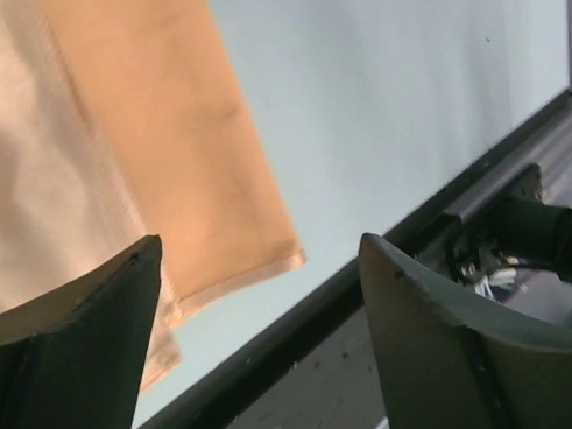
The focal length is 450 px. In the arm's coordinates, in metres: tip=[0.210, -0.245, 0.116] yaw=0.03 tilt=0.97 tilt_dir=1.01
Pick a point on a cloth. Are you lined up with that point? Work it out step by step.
Cloth: at (40, 152)
Where the gripper would land, going straight down: (139, 204)
Offset right in the image: about -0.042 m
Offset up in the image: about 0.027 m
Image right, in the arm's axes = (cos(yaw), sin(yaw)) = (cos(0.03), sin(0.03)) = (1.000, 0.030)
Image up, in the arm's axes = (-sin(yaw), cos(yaw)) = (-0.030, 1.000)
Move = offset right * image right + offset up * image up = -0.042 * (1.000, 0.030) + 0.027 * (-0.030, 1.000) = (-0.043, 0.026) m
New position = tip + move = (0.210, -0.245) + (-0.043, 0.026) = (0.167, -0.219) m
Length of the move = sqrt((-0.043)^2 + 0.026^2) = 0.050 m
Lined up (within 0.02 m)? 0.050 >= 0.02, so no
